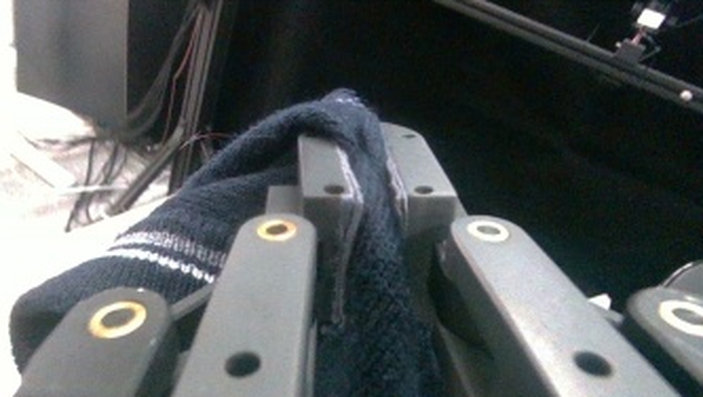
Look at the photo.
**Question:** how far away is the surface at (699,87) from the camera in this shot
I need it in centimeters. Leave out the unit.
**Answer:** 102.3

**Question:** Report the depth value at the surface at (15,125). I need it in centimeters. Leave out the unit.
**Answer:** 169.1

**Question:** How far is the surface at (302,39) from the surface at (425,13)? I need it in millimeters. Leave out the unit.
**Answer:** 372

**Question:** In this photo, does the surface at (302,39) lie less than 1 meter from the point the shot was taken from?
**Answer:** No.

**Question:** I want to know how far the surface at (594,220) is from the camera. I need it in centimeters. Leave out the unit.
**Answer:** 122.7

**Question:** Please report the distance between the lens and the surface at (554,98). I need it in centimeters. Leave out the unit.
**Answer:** 116.6

